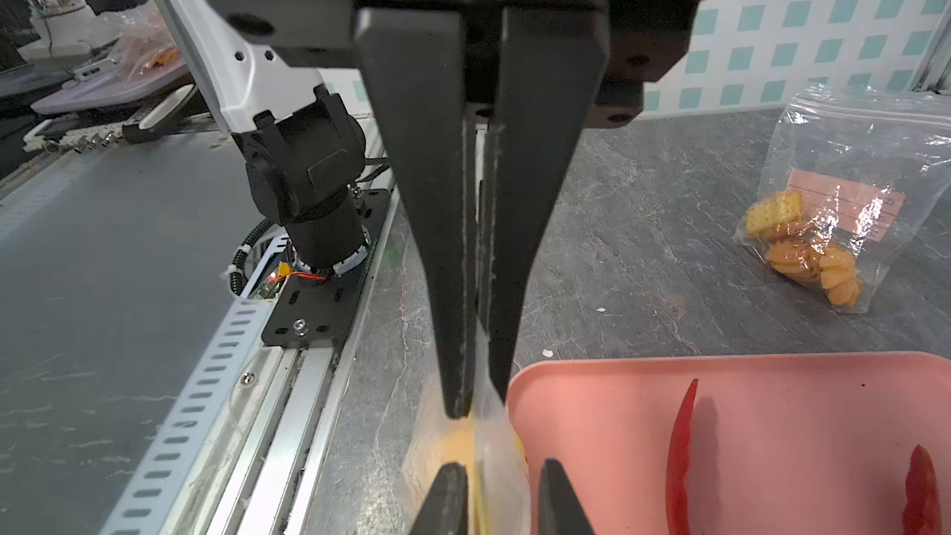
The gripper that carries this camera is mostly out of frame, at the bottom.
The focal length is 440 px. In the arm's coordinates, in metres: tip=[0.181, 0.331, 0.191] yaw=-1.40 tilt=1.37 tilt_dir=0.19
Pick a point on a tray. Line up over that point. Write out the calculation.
Tray: at (809, 426)
Where the gripper would land: (508, 513)
Gap right in the image ≈ 0.180 m
Gap up in the image ≈ 0.112 m
Image right, in the arm's axes = (cos(yaw), sin(yaw)) = (cos(-1.40), sin(-1.40)) = (0.170, -0.985)
Image up, in the arm's axes = (-sin(yaw), cos(yaw)) = (0.985, 0.170)
Move = gap right · image right + gap up · image up = 0.180 · (0.170, -0.985) + 0.112 · (0.985, 0.170) = (0.141, -0.158) m
New position = tip + move = (0.181, 0.331) + (0.141, -0.158) = (0.322, 0.173) m
Length of the move = √(0.141² + (-0.158)²) = 0.212 m
Lined up already (within 0.02 m)? 0.212 ≥ 0.02, so no
